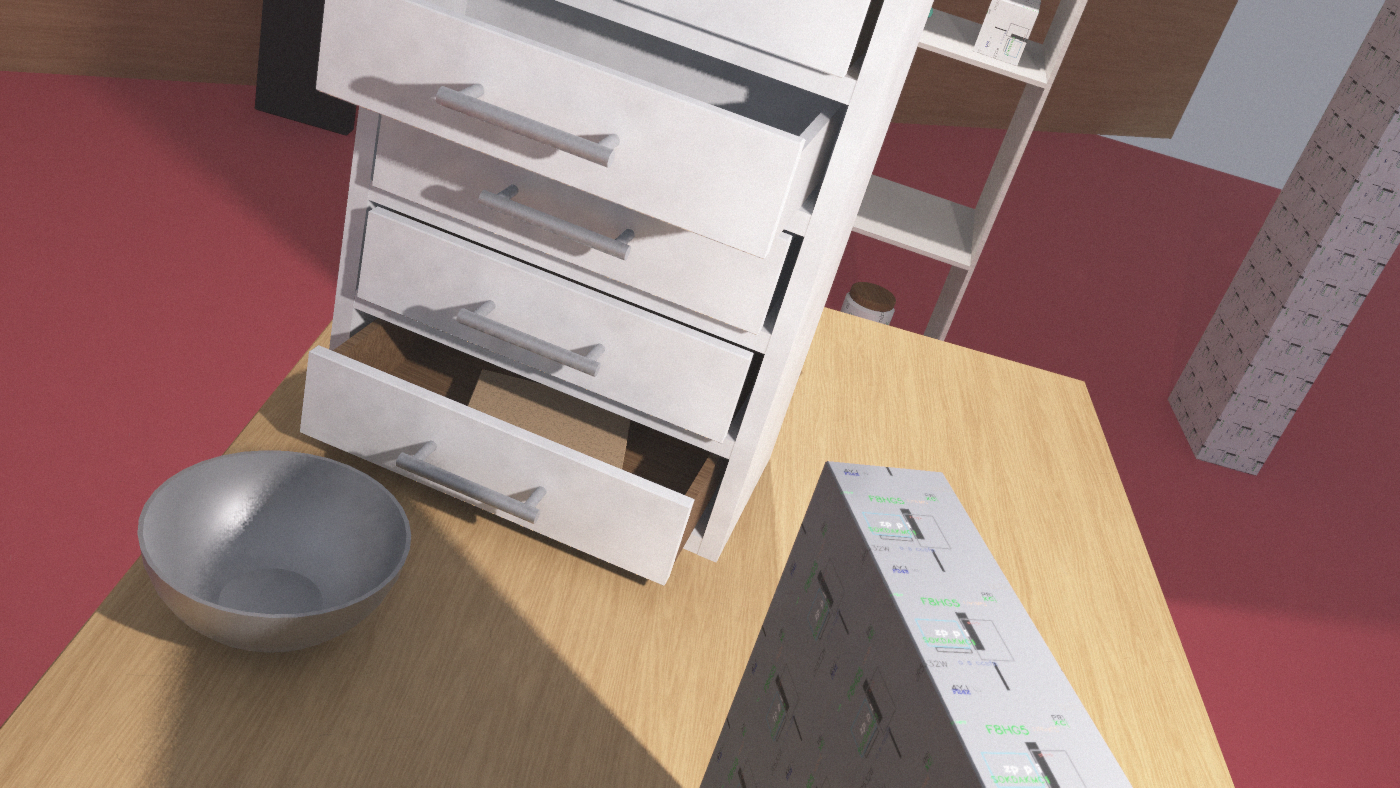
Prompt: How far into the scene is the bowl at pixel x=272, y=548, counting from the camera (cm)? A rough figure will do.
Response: Around 83 cm.

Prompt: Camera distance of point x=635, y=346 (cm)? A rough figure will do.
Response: 88 cm or so.

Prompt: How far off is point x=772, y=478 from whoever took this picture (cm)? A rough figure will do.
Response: Maybe 108 cm.

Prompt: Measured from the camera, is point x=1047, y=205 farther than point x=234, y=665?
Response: yes

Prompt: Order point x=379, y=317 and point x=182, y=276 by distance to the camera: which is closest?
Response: Point x=379, y=317, it seems.

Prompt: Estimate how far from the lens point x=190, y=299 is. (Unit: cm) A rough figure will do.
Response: Maybe 224 cm.

